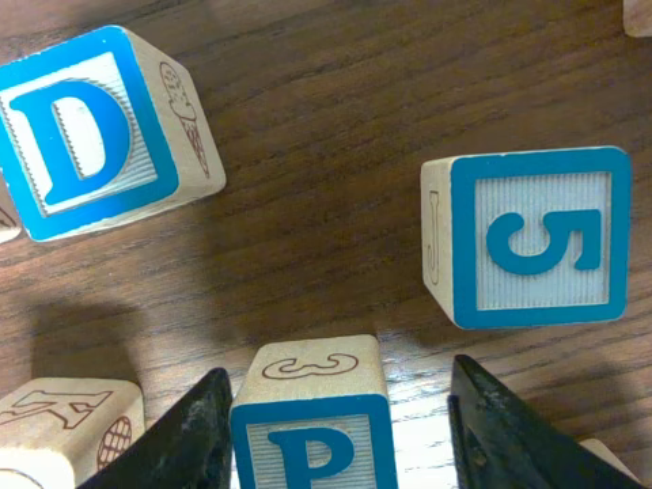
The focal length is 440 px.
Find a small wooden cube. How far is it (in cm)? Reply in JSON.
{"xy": [311, 416], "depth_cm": 8.0}
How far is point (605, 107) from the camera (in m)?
0.10
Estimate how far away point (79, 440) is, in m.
0.09
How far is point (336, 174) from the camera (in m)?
0.10
